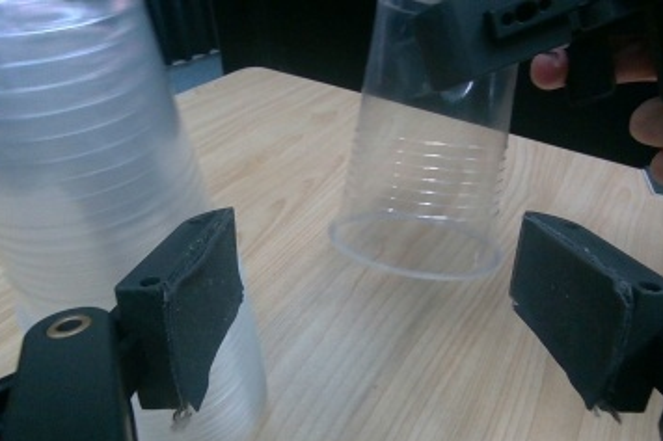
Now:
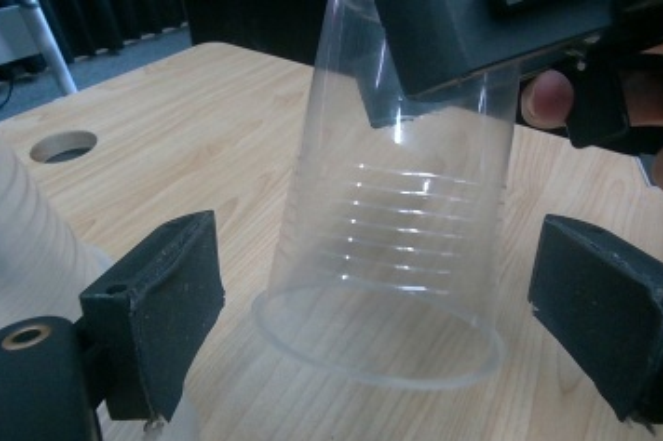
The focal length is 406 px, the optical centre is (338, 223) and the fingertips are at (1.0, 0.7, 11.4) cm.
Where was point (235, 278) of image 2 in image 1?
[288, 262]
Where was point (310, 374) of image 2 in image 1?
[356, 338]
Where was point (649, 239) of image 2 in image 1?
[651, 238]
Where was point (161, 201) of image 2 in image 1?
[219, 200]
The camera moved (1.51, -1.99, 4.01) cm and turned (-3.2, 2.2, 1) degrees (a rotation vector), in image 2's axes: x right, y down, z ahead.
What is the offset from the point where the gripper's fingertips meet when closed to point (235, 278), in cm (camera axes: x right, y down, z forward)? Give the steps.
Match in image 1: (288, 262)
Lens distortion: small
Without the rotation = (288, 262) rotated by (3.2, -2.2, -1) degrees = (273, 240)
Disparity in x = 273 - 235 = 38 px
Pixels from centre = 273 - 338 = -65 px
Depth = (focal length × move right - pixels from centre × move ahead) / disparity = (406 × 1.51 - (-65) × 4.01) / 38 = (613.06 - (-260.65)) / 38 = 873.71 / 38 = 23.0 cm
Right of the camera = (x - centre x) × depth / focal length = (235 - 338) × 23.0 / 406 = -5.8 cm
Down from the camera = (y - centre y) × depth / focal length = (278 - 223) × 23.0 / 406 = 3.1 cm
From the fingertips = (right, down, depth) - fingertips = (-5.8, 3.1, 23.0) - (1.0, 0.7, 11.4) = (-6.8, 2.4, 11.6) cm
Would closing now pinch that exact spot? no
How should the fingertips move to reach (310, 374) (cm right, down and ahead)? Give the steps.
Match in image 1: (356, 338)
Lens distortion: small
Without the rotation = (356, 338) rotated by (3.2, -2.2, -1) degrees = (342, 314)
Disparity in y = 314 - 374 = -60 px
Pixels from centre = 314 - 223 = 91 px
Depth = (focal length × move down - pixels from centre × move ahead) / disparity = (406 × (-1.99) - 91 × 4.01) / (-60) = (-807.94 - 364.91) / (-60) = -1172.85 / (-60) = 19.5 cm
Right of the camera = (x - centre x) × depth / focal length = (310 - 338) × 19.5 / 406 = -1.3 cm
Down from the camera = (y - centre y) × depth / focal length = (374 - 223) × 19.5 / 406 = 7.3 cm
From the fingertips = (right, down, depth) - fingertips = (-1.3, 7.3, 19.5) - (1.0, 0.7, 11.4) = (-2.3, 6.6, 8.1) cm
Would closing now pinch that exact spot? no
